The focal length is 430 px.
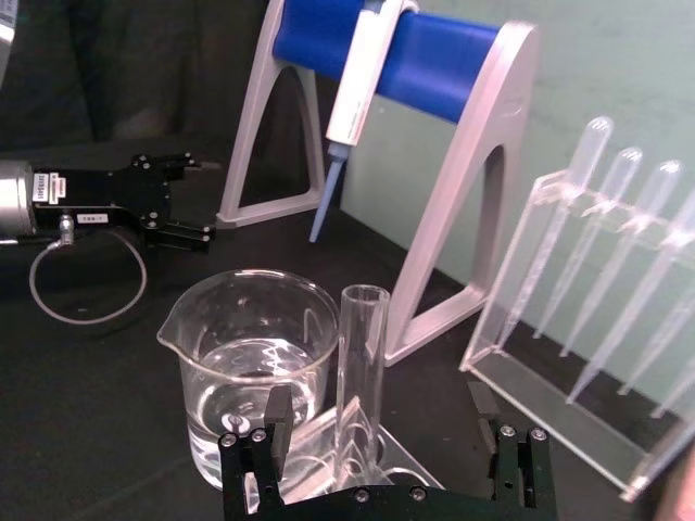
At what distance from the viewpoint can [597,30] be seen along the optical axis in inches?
23.11

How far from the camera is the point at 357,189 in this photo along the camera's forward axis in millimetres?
1053

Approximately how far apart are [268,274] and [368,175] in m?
0.76

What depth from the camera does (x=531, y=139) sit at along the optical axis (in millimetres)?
702

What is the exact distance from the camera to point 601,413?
1.257ft

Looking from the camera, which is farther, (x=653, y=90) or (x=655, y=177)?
(x=653, y=90)

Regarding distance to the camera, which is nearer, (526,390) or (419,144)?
(526,390)

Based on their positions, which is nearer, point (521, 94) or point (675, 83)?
point (521, 94)

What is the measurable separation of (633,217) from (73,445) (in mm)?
406

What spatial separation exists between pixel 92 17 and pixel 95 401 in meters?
0.59

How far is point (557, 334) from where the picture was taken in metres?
0.79

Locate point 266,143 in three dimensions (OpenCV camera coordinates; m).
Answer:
(-0.174, -0.255, 0.925)

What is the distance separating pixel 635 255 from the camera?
0.65 metres

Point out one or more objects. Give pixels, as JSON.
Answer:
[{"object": "test tube", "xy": [362, 348]}]

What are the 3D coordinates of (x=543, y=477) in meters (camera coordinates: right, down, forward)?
(0.058, 0.064, 0.125)

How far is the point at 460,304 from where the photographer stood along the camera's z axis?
0.47 m

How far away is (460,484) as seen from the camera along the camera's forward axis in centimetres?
30.0

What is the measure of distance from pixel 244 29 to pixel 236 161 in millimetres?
378
